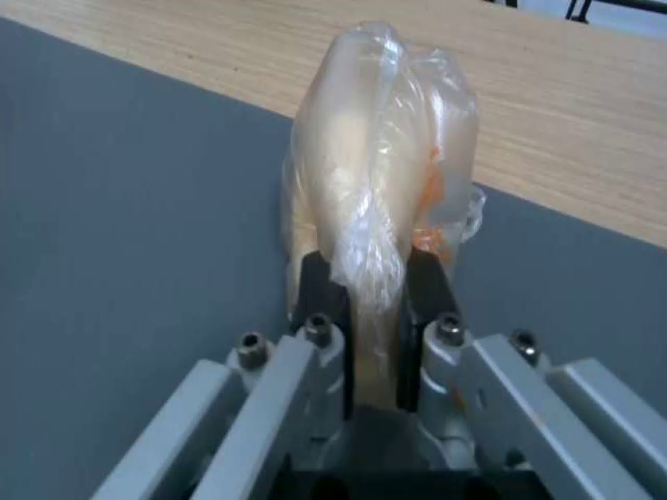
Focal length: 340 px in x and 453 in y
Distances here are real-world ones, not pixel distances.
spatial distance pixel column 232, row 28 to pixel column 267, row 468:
253 millimeters
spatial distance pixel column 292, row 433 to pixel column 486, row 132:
173 millimeters
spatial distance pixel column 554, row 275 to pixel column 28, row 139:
248 millimeters
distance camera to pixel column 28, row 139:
166 millimeters
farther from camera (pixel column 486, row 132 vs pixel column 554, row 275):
Pixel column 486, row 132
